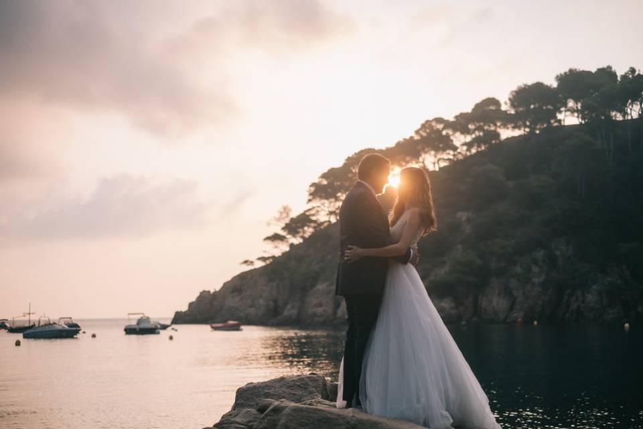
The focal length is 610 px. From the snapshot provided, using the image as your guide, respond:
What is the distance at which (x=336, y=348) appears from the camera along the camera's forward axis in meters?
54.0

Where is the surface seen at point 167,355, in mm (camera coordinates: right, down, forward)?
(-15445, 14166, 60875)

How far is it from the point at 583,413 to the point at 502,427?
3.82m

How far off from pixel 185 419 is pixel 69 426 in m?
4.59

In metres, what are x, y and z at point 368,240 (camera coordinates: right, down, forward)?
(0.61, 0.35, 8.00)

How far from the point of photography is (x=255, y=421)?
1138 centimetres

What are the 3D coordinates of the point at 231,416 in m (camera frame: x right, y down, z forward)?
(-1.89, 4.23, 12.70)

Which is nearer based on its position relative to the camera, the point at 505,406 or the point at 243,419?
the point at 243,419

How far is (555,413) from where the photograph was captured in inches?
894

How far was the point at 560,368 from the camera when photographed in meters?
34.2

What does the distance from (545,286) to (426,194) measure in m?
76.8

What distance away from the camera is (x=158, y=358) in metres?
58.1

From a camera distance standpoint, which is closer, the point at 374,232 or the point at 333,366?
the point at 374,232

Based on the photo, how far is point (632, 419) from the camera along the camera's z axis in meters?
21.1

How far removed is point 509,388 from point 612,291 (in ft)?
176

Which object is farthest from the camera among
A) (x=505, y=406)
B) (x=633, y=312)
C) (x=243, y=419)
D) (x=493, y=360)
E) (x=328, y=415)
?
(x=633, y=312)

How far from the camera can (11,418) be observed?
2584cm

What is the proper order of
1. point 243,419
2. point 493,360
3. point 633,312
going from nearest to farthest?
point 243,419 < point 493,360 < point 633,312

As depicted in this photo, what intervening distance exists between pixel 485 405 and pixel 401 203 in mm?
2990

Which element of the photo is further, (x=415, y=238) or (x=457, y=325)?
(x=457, y=325)

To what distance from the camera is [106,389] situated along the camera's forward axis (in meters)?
35.4

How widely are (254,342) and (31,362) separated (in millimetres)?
24071

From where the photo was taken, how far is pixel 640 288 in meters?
74.9
